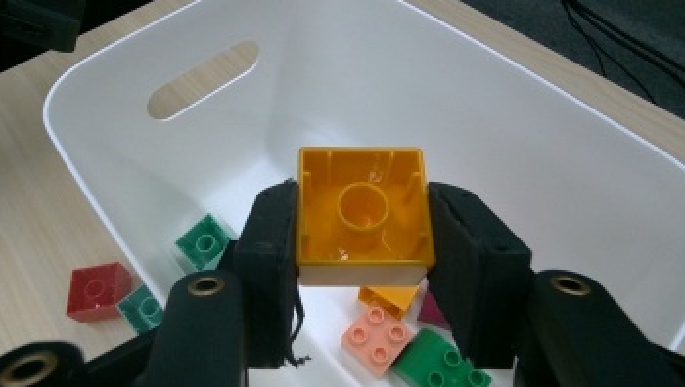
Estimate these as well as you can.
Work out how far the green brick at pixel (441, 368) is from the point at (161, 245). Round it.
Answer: Just about 20 cm.
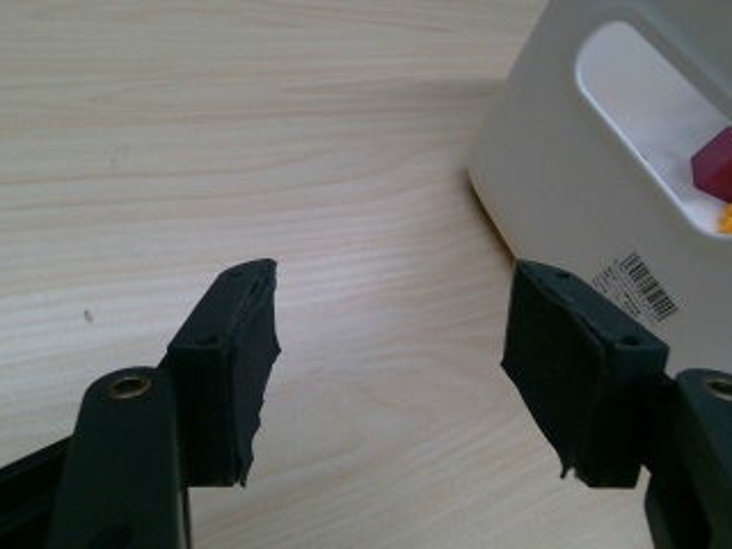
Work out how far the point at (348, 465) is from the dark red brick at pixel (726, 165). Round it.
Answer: Just about 29 cm.
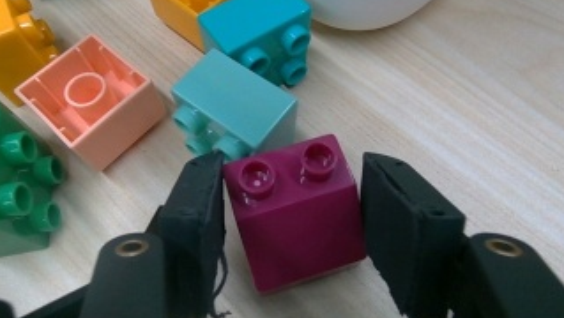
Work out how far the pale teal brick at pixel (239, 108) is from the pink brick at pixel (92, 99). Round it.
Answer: Just about 6 cm.
